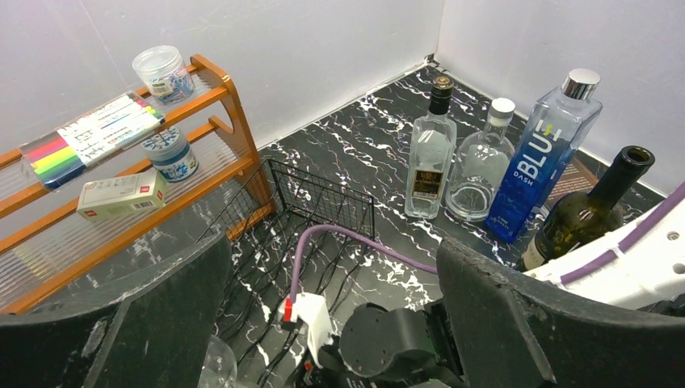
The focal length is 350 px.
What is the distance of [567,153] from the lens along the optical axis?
0.458 meters

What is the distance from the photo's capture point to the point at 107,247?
0.496m

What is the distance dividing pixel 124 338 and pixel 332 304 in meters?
0.517

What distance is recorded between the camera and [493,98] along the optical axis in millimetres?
881

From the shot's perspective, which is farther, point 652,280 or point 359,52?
point 359,52

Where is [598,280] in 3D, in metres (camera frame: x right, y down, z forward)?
(0.197, 0.062, 0.260)

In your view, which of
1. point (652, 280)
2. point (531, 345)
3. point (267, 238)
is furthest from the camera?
point (267, 238)

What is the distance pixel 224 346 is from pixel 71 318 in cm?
36.2

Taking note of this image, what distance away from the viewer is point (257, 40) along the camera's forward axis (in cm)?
69.7

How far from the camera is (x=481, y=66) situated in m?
0.910

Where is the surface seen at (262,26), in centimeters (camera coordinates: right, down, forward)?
(-14.6, -33.8, 68.6)

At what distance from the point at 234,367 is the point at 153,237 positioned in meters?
0.410

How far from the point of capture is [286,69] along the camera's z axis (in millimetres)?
773

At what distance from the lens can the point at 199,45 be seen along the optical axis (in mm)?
639

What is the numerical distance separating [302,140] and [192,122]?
0.813 ft

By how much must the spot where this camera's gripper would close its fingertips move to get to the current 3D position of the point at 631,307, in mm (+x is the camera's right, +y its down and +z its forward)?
(217, 62, 101)

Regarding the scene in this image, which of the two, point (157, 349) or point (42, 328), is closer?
point (42, 328)

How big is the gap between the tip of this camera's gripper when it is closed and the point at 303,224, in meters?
0.537

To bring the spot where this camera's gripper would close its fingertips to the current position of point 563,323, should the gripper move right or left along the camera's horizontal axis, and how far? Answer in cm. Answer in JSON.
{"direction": "right", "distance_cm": 4.5}

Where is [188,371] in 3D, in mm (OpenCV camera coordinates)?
(-46, 55, 109)

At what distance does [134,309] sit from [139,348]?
10 millimetres

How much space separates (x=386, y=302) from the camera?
0.570 m

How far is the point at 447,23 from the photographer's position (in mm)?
939

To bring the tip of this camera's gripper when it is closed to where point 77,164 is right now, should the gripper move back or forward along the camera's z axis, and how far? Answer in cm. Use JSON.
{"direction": "forward", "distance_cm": 23.0}

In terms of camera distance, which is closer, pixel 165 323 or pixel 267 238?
pixel 165 323

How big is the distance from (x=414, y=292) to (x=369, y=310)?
0.286 m

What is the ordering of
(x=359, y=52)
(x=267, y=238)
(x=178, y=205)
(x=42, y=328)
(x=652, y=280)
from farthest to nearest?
1. (x=359, y=52)
2. (x=267, y=238)
3. (x=178, y=205)
4. (x=652, y=280)
5. (x=42, y=328)
